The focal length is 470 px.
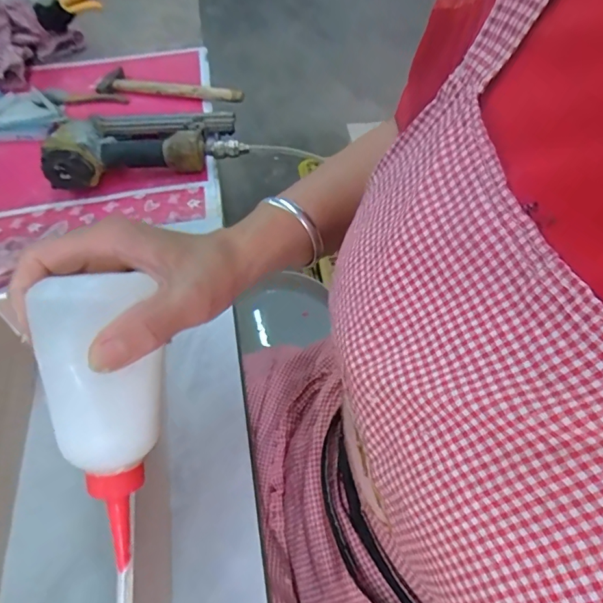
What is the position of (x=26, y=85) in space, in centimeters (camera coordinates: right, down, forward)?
(-50.3, -39.6, 85.5)

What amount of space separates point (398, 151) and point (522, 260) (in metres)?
0.12

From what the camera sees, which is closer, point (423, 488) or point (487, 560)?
point (487, 560)

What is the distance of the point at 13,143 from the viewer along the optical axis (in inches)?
28.11

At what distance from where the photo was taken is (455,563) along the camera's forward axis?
16.9 centimetres

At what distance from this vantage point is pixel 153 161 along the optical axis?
633 millimetres

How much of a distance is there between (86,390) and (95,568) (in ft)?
0.60

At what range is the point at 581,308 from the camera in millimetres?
148

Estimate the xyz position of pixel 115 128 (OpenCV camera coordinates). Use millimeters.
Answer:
(-268, -250, 674)

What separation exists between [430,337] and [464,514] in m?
0.07

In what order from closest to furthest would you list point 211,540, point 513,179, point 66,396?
point 513,179 → point 66,396 → point 211,540

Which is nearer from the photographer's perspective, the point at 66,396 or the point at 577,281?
the point at 577,281

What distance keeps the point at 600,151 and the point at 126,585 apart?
0.974 feet

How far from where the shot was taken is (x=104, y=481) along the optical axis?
24.3cm

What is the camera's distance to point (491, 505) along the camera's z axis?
15.7 cm

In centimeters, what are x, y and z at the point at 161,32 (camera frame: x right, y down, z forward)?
(-27.7, -53.2, 92.4)

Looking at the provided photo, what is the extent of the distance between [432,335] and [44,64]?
0.97 metres

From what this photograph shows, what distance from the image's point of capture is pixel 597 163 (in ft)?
0.50

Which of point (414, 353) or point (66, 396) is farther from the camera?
point (66, 396)

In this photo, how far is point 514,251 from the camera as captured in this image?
0.17 meters

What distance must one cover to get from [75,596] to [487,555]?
0.30 metres

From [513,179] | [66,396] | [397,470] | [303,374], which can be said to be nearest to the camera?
[513,179]

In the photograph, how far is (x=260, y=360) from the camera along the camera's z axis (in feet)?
1.87
